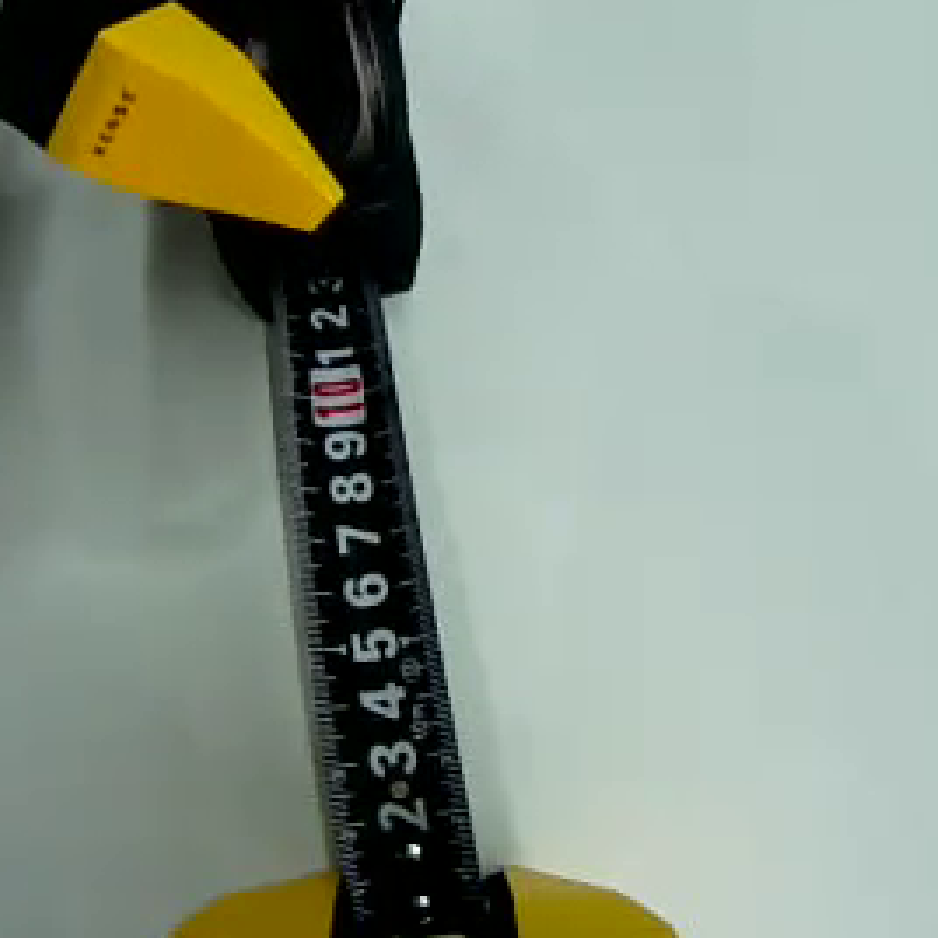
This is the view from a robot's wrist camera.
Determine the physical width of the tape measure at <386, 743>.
0.9 inches
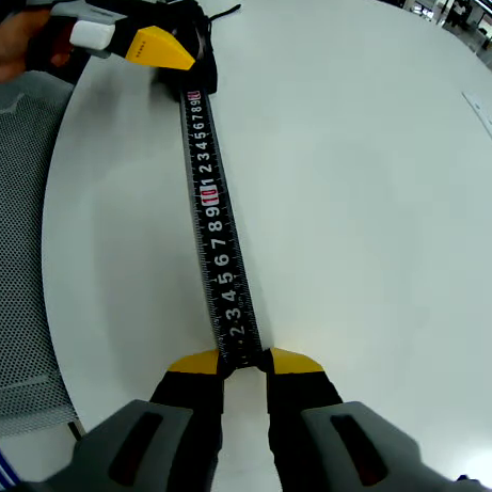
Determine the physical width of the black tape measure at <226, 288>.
0.9 inches
